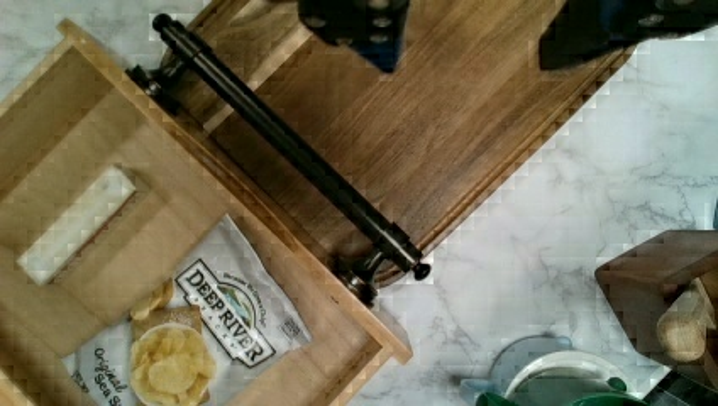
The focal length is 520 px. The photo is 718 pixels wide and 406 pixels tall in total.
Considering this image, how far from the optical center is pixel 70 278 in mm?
472

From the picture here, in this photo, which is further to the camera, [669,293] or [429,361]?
[429,361]

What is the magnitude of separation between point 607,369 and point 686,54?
303 millimetres

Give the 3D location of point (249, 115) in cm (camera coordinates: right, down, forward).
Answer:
(-9.4, -6.5, 41.7)

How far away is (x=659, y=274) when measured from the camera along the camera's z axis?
0.396m

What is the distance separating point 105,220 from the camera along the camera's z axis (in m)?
0.443

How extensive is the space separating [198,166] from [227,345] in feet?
0.493

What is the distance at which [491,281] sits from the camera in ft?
1.602

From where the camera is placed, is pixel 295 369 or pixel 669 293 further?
pixel 295 369

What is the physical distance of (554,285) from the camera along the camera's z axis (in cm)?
48.6

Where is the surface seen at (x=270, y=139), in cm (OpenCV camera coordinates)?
(-7.8, -4.6, 41.7)

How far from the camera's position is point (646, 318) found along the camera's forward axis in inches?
16.66

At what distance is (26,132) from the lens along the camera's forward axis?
1.419 feet

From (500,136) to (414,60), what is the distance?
10.7cm

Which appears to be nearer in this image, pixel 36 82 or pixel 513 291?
pixel 36 82

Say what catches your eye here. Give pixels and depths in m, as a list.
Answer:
- white crinkled chip bag (209, 325): 0.432 m

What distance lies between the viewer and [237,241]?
1.482ft

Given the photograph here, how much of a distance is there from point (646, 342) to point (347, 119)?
0.325 m
